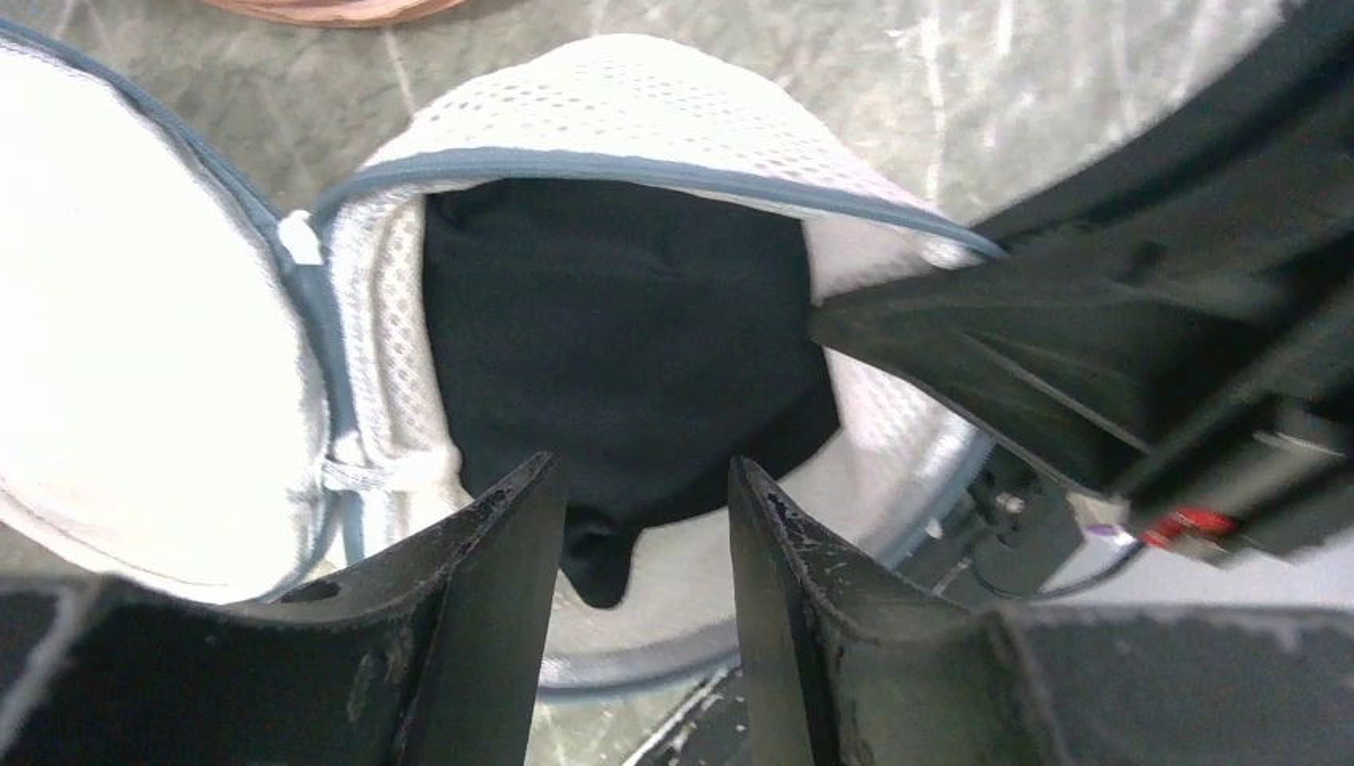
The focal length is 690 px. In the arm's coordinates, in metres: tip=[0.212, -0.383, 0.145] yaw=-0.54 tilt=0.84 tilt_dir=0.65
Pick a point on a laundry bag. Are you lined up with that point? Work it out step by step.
Laundry bag: pixel (289, 374)
Where the gripper would land if it went straight down: (582, 425)
Error right in the image ~ -0.071 m
Error up in the image ~ 0.019 m
Image right, in the arm's axes = (cos(yaw), sin(yaw)) = (cos(-0.54), sin(-0.54)) = (0.858, -0.514)
Image up, in the arm's axes = (-sin(yaw), cos(yaw)) = (0.514, 0.858)
Move = error right * image right + error up * image up = -0.071 * (0.858, -0.514) + 0.019 * (0.514, 0.858) = (-0.051, 0.053) m
Target = tip + move = (0.212, -0.383) + (-0.051, 0.053) = (0.161, -0.330) m
Distance to move = sqrt((-0.051)**2 + 0.053**2) = 0.074 m
Lined up (within 0.02 m)? 0.074 >= 0.02, so no
